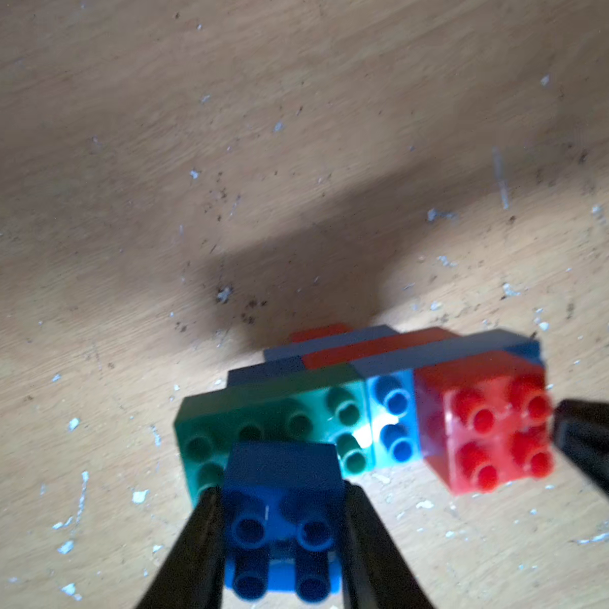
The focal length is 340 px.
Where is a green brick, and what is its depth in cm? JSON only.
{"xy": [306, 407], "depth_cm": 10.0}
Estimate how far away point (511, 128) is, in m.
0.178
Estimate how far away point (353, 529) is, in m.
0.067
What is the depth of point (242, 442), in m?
0.094
